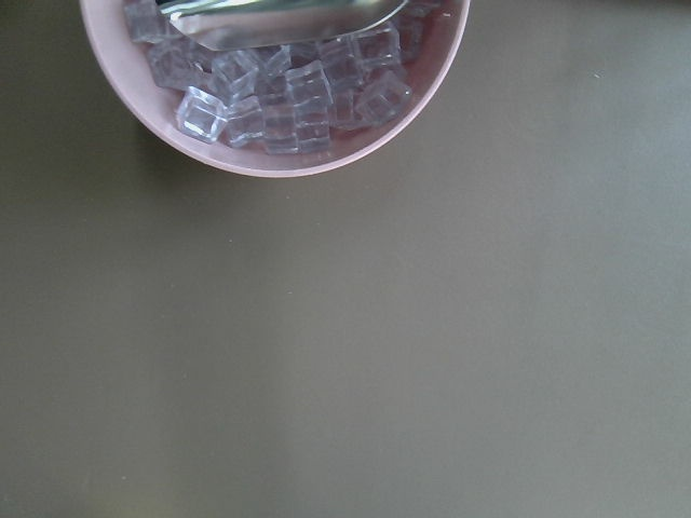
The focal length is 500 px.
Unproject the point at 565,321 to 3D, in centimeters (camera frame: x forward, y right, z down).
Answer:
(37.7, 16.5, 4.8)

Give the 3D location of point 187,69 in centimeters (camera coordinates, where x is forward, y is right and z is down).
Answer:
(29.2, -9.3, -11.0)

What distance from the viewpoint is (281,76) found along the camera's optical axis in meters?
0.295

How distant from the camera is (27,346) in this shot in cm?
37.1

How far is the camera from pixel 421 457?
1.278 feet

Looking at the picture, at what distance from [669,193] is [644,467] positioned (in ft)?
0.709

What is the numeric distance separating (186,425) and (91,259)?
0.143m

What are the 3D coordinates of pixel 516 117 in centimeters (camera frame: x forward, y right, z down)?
(35.7, 12.1, -10.0)

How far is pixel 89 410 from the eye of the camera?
0.379 m

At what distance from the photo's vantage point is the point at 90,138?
0.353m

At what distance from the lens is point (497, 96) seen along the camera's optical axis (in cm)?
35.5

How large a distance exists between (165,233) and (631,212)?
13.44 inches

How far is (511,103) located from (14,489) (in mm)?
476

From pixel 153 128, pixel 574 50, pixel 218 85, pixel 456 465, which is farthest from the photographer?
pixel 456 465

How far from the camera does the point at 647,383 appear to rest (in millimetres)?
386

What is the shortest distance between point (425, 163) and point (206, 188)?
0.521 feet

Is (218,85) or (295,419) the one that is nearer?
(218,85)

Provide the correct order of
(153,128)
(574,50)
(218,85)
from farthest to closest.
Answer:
(574,50)
(218,85)
(153,128)

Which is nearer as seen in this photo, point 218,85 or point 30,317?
point 218,85

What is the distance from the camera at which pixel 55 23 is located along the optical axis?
0.342m

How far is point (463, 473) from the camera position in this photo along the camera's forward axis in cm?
39.2

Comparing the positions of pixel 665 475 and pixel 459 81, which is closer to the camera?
pixel 459 81

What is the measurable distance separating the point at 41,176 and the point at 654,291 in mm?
458
